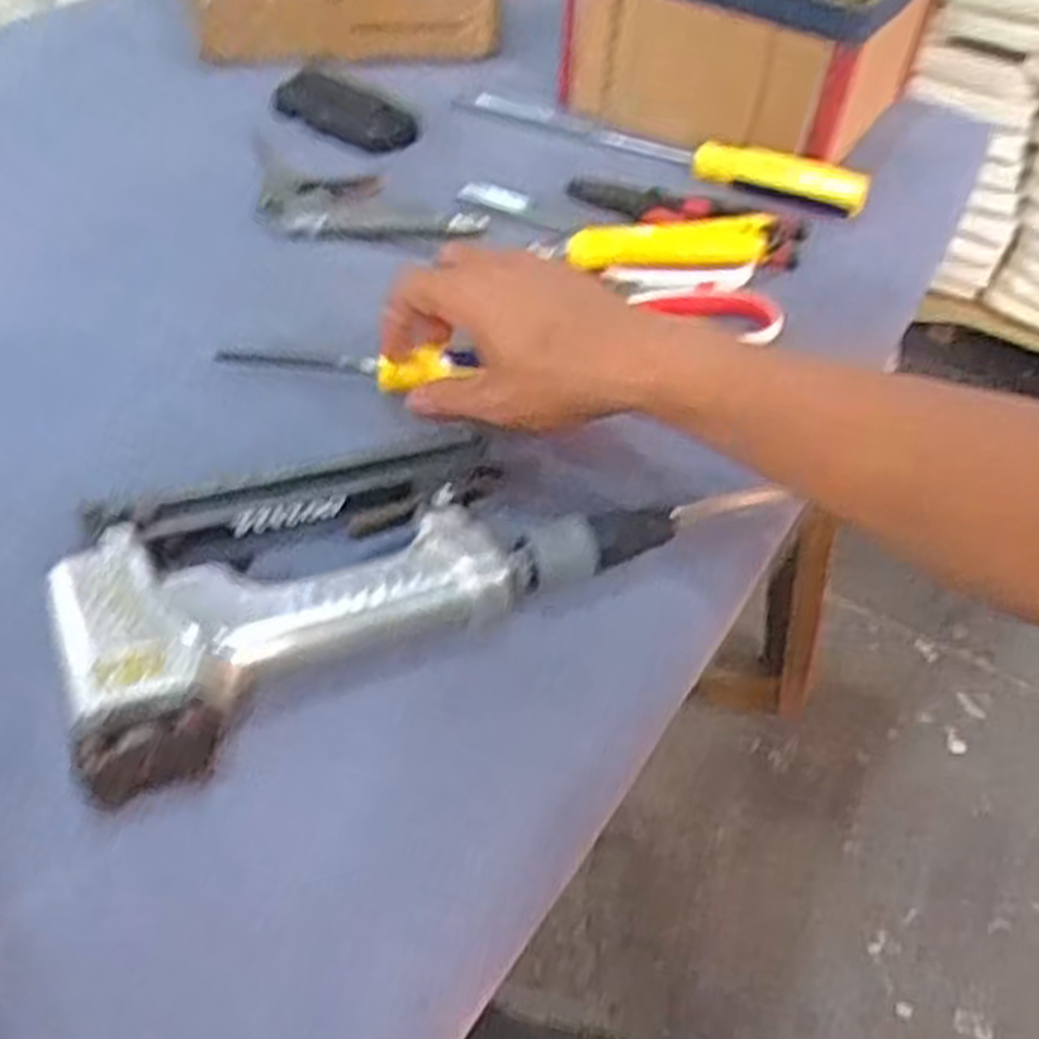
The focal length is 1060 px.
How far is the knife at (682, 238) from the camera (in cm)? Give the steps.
Opposite edges: (561, 254), (770, 238)
Actual size across the line of sight ≈ 12.4 cm
Size in pixels = sqrt((770 - 561)^2 + (254 - 238)^2) = 210 px
Depth = focal length * actual size / size in pixels = 1060 * 12.4 / 210 = 62.6 cm
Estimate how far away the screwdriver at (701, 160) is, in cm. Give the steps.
Opposite edges: (461, 99), (868, 199)
Actual size across the line of sight ≈ 28.6 cm
Size in pixels = sqrt((868 - 461)^2 + (199 - 99)^2) = 419 px
Depth = focal length * actual size / size in pixels = 1060 * 28.6 / 419 = 72.4 cm
